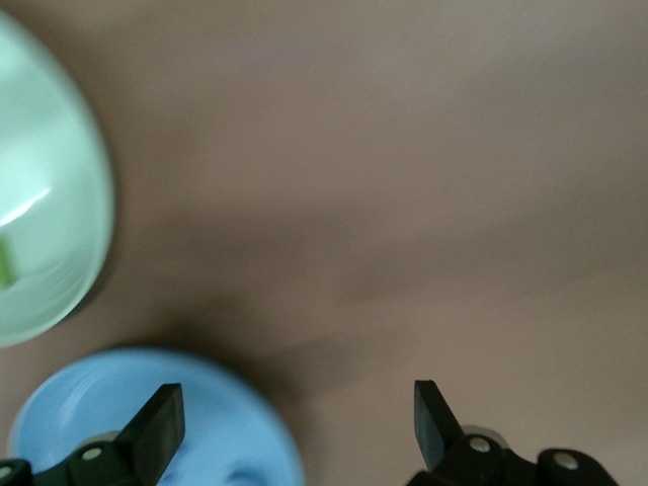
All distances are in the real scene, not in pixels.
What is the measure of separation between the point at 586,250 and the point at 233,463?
0.267 meters

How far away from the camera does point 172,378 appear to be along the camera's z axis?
0.263m

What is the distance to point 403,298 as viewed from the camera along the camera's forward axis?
0.814 feet

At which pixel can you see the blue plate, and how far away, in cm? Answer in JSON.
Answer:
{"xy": [61, 426], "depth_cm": 27.0}

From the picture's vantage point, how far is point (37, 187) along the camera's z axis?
0.244m

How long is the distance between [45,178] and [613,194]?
34.2cm

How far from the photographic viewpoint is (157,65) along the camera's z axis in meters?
0.222

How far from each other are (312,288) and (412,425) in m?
0.122

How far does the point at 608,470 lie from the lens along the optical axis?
0.880 ft

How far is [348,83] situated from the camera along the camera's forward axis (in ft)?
0.714

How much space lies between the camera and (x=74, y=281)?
238 millimetres

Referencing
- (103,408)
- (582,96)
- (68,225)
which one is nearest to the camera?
(582,96)

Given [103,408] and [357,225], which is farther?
[103,408]

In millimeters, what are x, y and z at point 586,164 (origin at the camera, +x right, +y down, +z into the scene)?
(148, -46, 221)

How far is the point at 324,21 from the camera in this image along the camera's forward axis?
21.0 cm

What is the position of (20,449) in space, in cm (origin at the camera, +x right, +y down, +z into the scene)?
(-20.3, 13.6, 25.9)

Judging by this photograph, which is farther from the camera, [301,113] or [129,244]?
[129,244]

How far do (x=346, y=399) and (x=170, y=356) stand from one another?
0.121m
